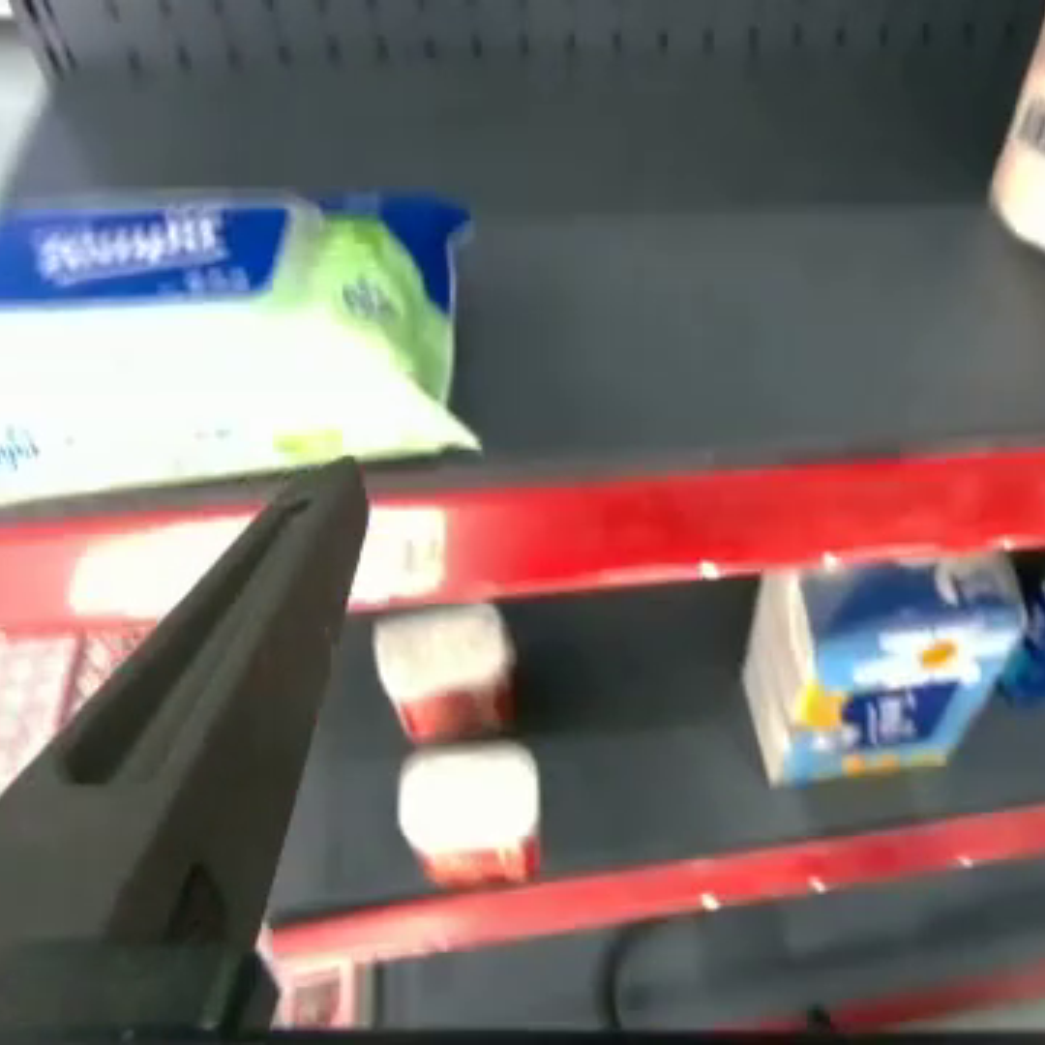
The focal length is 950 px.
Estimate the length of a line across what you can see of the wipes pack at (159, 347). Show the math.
Real size ≈ 9.3 cm
Opposite edges: (146, 203), (171, 480)
Apparent size = √((171 - 146)² + (480 - 203)²) = 278 px
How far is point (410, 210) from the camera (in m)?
0.36
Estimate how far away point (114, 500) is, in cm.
30.5
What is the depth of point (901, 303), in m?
0.41
